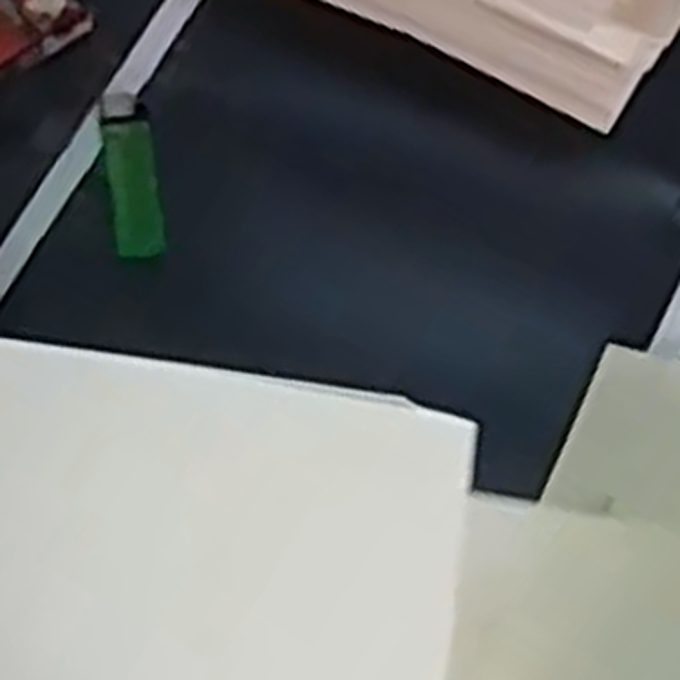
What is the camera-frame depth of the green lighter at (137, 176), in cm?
62.7
